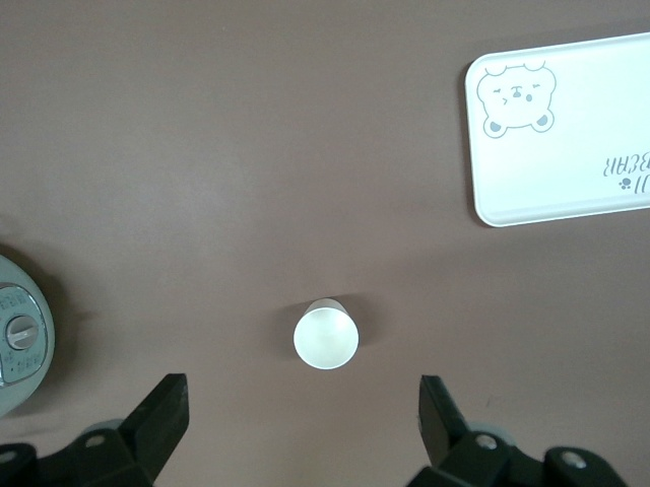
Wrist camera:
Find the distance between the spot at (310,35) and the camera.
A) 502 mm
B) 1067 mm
A
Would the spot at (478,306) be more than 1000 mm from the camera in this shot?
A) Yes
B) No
B
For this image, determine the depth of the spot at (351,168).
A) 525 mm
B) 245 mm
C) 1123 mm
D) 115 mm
A
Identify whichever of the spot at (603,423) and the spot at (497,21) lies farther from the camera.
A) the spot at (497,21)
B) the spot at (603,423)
B
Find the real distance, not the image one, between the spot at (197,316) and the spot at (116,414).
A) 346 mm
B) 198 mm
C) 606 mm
B
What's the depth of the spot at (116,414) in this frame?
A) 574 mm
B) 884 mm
A
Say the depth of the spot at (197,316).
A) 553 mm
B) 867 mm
A
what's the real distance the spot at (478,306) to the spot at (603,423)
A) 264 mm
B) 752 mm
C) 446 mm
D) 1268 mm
A
